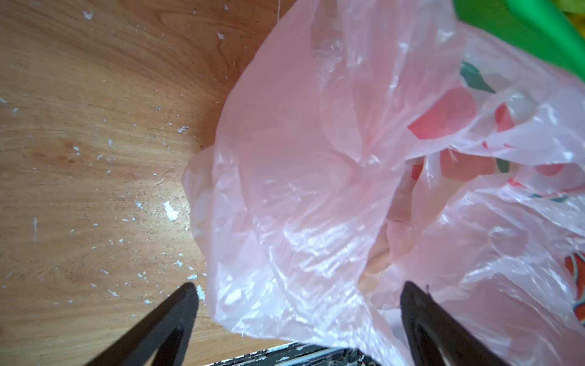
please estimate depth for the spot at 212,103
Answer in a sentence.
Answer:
The range from the camera to the spot at 212,103 is 17.4 cm.
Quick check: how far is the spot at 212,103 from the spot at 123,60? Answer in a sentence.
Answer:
As the crow flies, the spot at 212,103 to the spot at 123,60 is 6.2 cm.
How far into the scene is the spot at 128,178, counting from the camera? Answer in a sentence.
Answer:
Looking through the camera, the spot at 128,178 is about 17.2 cm away.
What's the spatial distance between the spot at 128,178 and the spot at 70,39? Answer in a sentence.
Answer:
The straight-line distance between the spot at 128,178 and the spot at 70,39 is 9.4 cm.
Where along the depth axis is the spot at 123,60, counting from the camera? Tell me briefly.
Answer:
The depth of the spot at 123,60 is 14.5 cm.
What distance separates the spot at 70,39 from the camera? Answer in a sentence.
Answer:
Judging by eye, the spot at 70,39 is 13.2 cm from the camera.
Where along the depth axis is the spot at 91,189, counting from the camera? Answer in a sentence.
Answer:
The spot at 91,189 lies at roughly 16.6 cm from the camera.
